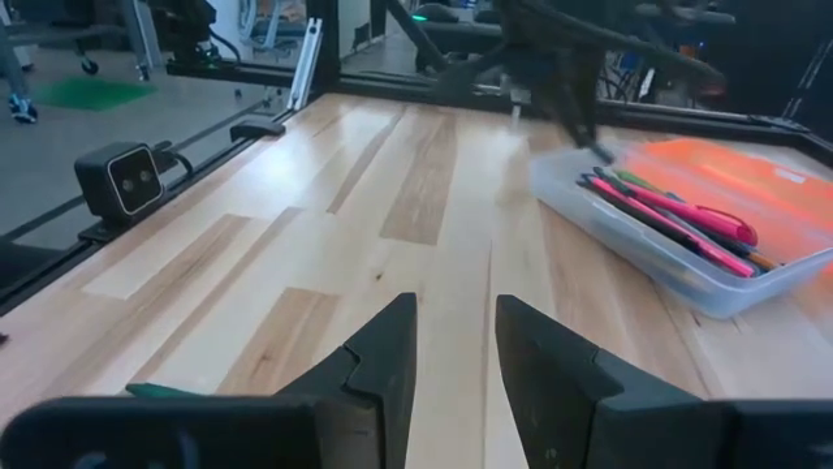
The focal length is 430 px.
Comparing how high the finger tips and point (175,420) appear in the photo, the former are higher.
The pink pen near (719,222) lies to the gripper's right.
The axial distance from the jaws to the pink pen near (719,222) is 21.9 cm.
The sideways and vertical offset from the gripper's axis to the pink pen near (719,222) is 22.6 cm right and 4.9 cm down.
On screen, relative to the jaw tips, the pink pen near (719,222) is higher.
